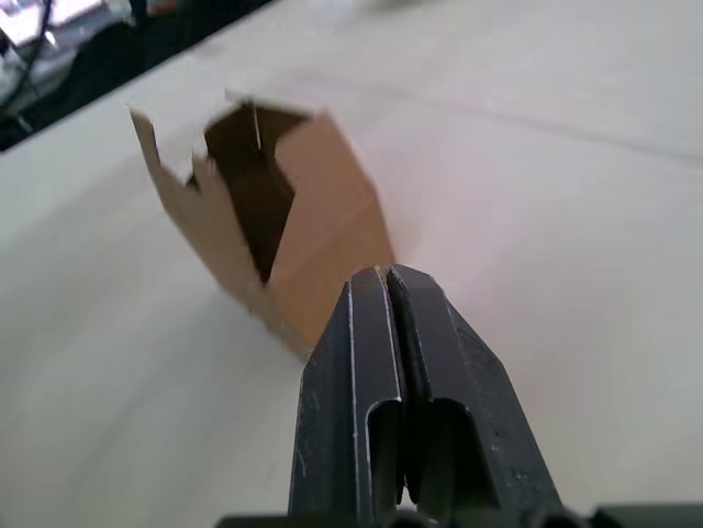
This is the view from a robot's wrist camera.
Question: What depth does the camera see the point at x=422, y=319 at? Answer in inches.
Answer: ~2.8 in

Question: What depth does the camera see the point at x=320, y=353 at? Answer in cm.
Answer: ~6.8 cm

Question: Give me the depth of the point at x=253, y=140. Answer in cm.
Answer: ~20.9 cm

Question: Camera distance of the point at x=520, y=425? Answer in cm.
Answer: ~6.0 cm

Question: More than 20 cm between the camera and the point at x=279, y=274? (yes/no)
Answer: No

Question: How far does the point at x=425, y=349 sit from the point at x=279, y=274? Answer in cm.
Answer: ~10.5 cm

